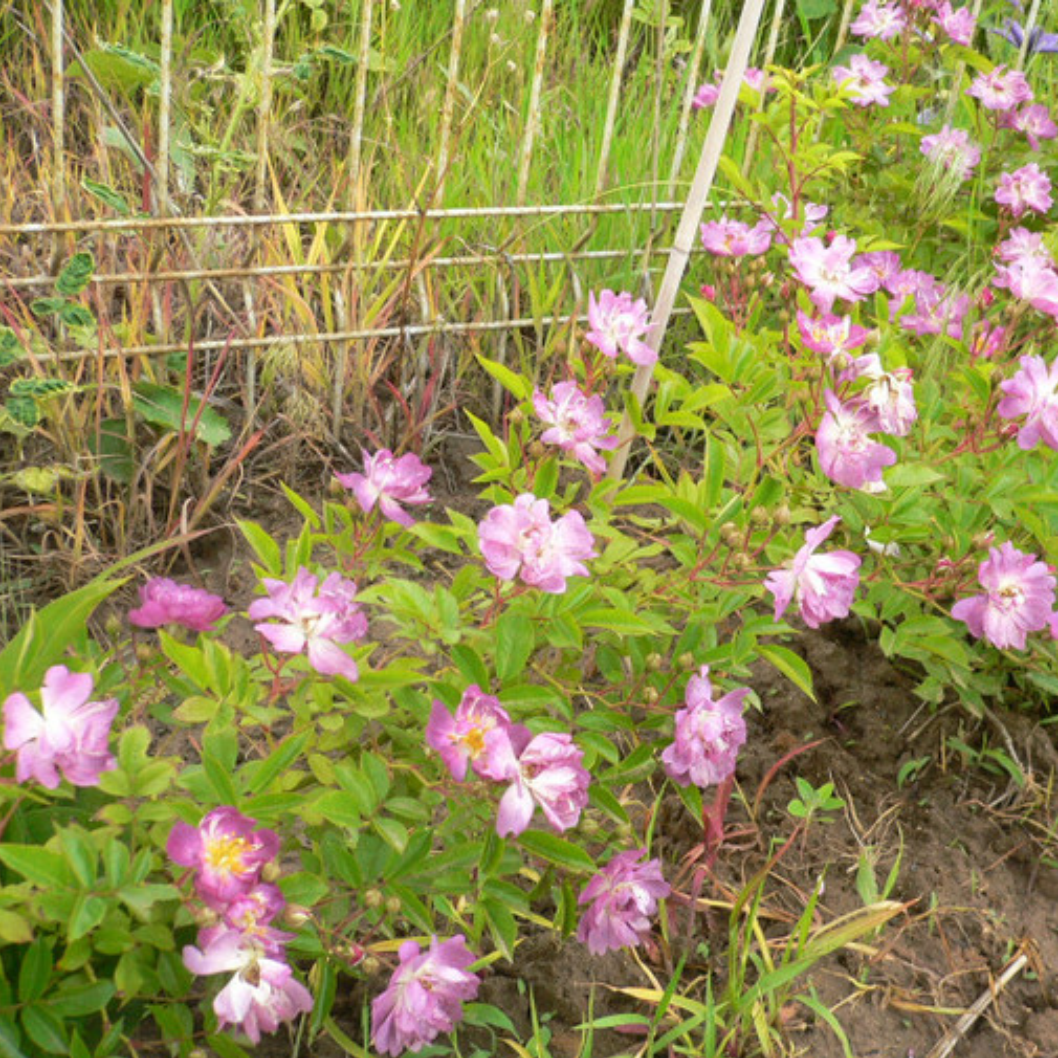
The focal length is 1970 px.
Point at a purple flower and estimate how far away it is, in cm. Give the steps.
Location: (250, 985)
Edges: (189, 945), (294, 1019)
Size in the image = √((294 − 189)² + (1019 − 945)²) = 128 px
Physical size ≈ 4.0 cm
Depth = focal length × physical size / size in the image = 1970 × 4.0 / 128 = 61.6 cm
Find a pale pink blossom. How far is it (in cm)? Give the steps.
Location: (535, 543)
Edges: (478, 529), (596, 556)
Size in the image = √((596 − 478)² + (556 − 529)²) = 121 px
Physical size ≈ 4.1 cm
Depth = focal length × physical size / size in the image = 1970 × 4.1 / 121 = 66.8 cm
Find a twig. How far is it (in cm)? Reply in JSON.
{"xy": [975, 1012], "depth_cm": 79.3}
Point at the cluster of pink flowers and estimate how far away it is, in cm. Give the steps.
Location: (239, 922)
Edges: (214, 809), (267, 1033)
Size in the image = √((267 − 214)² + (1033 − 809)²) = 230 px
Physical size ≈ 7.1 cm
Depth = focal length × physical size / size in the image = 1970 × 7.1 / 230 = 60.8 cm
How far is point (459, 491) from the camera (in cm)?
104.1
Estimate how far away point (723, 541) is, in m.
0.732
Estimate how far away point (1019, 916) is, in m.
0.842
